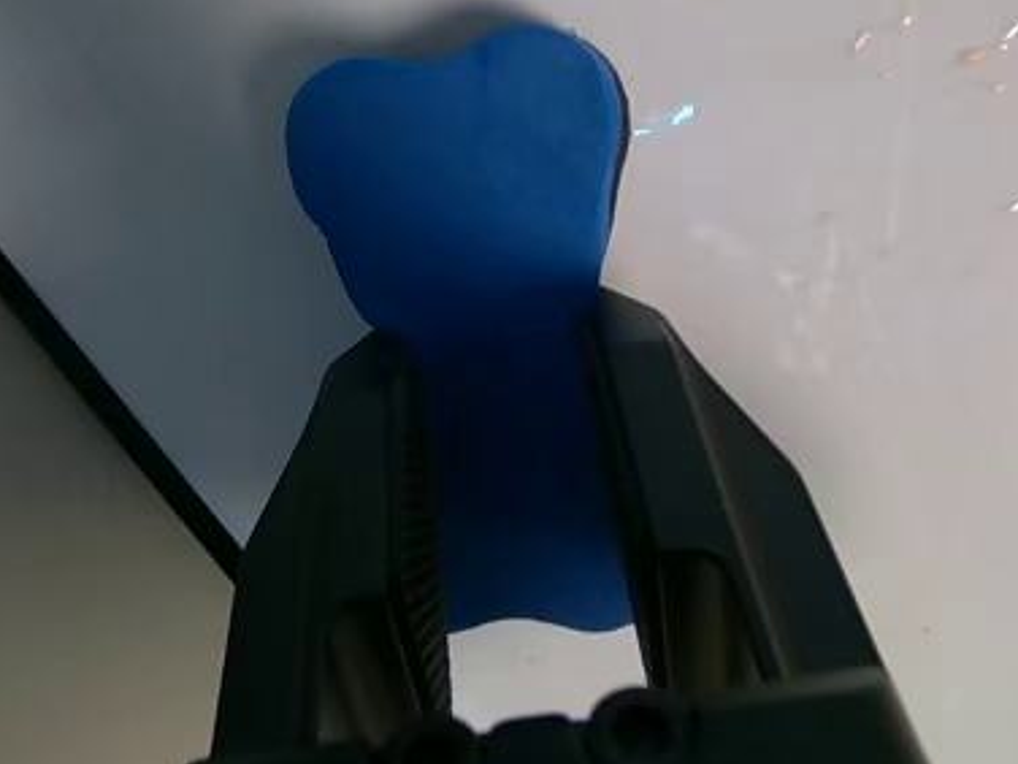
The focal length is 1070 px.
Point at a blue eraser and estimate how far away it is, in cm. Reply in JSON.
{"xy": [467, 188], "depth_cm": 12.6}
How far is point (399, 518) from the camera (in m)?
0.097
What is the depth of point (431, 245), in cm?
12.8
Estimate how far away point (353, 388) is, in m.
0.116
